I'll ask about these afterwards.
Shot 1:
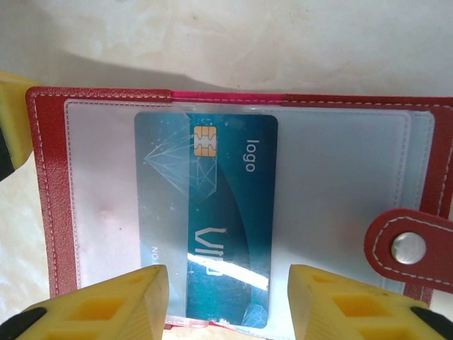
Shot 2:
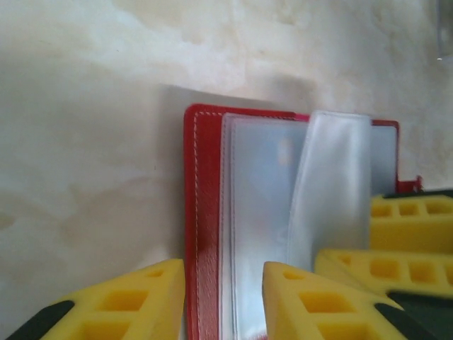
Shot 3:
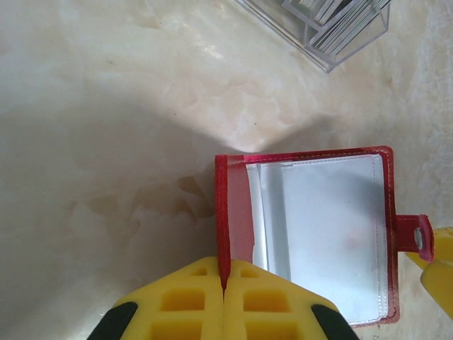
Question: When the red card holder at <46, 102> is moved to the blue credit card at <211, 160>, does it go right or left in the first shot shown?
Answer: Right

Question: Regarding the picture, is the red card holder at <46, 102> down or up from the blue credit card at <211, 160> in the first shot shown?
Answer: Up

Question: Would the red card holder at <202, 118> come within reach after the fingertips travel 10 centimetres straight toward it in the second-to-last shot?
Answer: Yep

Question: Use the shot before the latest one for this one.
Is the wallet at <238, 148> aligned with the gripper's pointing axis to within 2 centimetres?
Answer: Nope

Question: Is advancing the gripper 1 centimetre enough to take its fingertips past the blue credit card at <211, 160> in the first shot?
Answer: Nope

